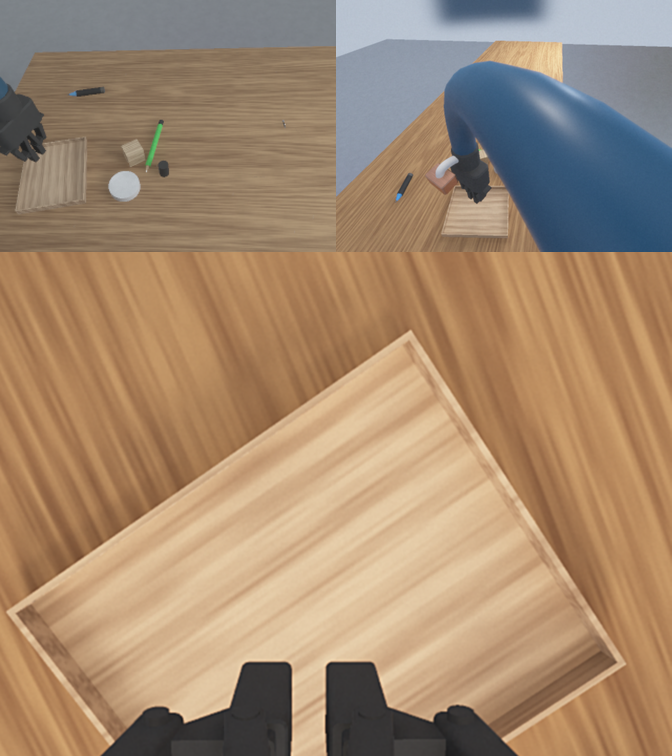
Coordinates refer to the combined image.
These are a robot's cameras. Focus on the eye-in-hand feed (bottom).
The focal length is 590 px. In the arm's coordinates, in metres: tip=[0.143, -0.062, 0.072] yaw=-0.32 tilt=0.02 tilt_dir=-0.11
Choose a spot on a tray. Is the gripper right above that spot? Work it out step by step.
Tray: pixel (330, 576)
Going straight down, the gripper lands at: (304, 610)
Gap right in the image ≈ 0.009 m
Gap up in the image ≈ 0.011 m
Image right, in the arm's axes = (cos(yaw), sin(yaw)) = (cos(-0.32), sin(-0.32)) = (0.949, -0.315)
Image up, in the arm's axes = (-sin(yaw), cos(yaw)) = (0.315, 0.949)
Move = gap right × image right + gap up × image up = 0.009 × (0.949, -0.315) + 0.011 × (0.315, 0.949) = (0.012, 0.008) m
Goal = tip + move = (0.143, -0.062) + (0.012, 0.008) = (0.155, -0.054) m
Distance to move = √(0.012² + 0.008²) = 0.014 m
Lined up (within 0.02 m)? 0.014 < 0.02, so yes
